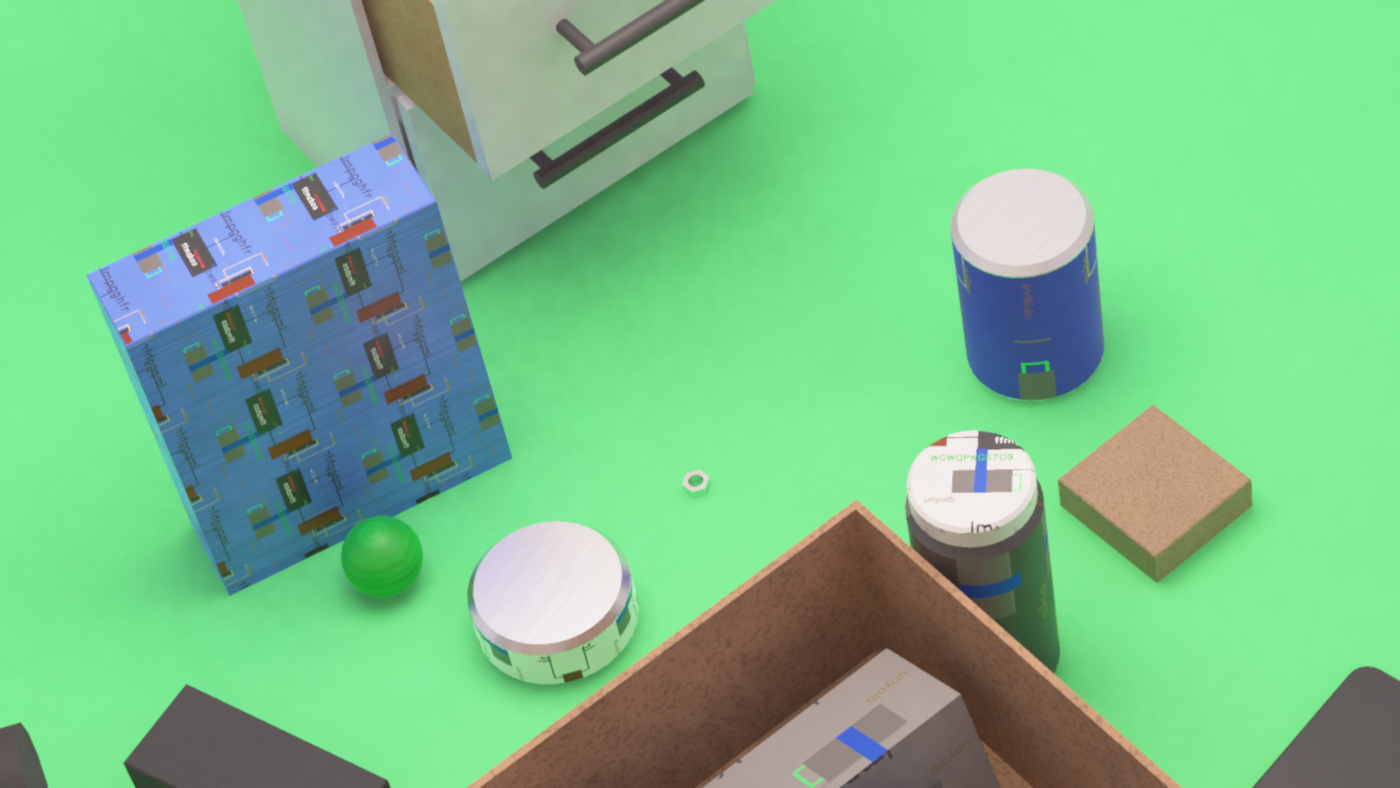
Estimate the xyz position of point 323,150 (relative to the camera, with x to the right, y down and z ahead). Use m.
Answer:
(-0.216, -0.140, 2.026)

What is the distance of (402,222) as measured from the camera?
1739 mm

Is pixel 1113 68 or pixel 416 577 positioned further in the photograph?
pixel 1113 68

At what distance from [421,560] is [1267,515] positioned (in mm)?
438

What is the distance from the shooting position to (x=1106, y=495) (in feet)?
5.90

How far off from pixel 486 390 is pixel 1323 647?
45.2 cm

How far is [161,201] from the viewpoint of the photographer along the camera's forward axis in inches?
81.06

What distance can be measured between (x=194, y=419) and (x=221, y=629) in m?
0.14

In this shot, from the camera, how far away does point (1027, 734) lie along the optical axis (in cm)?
168.3

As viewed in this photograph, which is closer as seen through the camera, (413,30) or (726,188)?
(413,30)

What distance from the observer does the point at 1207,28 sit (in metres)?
2.03

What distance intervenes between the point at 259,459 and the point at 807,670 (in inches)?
11.92

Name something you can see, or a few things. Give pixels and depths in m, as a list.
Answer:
- box (306,361): 1.774 m
- nut (695,479): 1.871 m

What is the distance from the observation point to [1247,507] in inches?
71.20

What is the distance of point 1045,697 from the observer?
1.63m

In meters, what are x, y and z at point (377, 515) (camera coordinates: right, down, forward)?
(-0.172, 0.065, 1.880)

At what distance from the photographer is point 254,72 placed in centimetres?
211.6

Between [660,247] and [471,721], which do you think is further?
[660,247]
